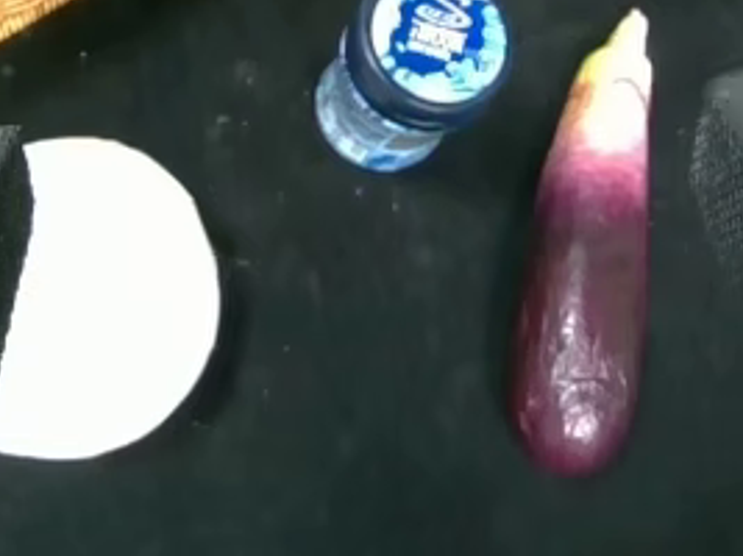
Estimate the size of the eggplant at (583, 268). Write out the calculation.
Actual size ~ 14.9 cm
Opposite edges: (571, 474), (597, 50)
Apparent size = sqrt((597 - 571)**2 + (474 - 50)**2) = 425 px
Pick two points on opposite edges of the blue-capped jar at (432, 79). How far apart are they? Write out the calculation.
Actual size ~ 4.6 cm
Opposite edges: (342, 35), (485, 105)
Apparent size = sqrt((485 - 342)**2 + (105 - 35)**2) = 159 px
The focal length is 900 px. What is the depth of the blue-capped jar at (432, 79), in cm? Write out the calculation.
Depth = focal length * actual size / apparent size = 900 * 4.6 / 159 = 26.0 cm
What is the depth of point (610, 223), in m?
0.29
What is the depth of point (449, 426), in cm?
31.2
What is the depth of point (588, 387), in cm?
28.2
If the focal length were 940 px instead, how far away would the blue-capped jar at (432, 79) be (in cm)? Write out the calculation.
Depth = focal length * actual size / apparent size = 940 * 4.6 / 159 = 27.2 cm
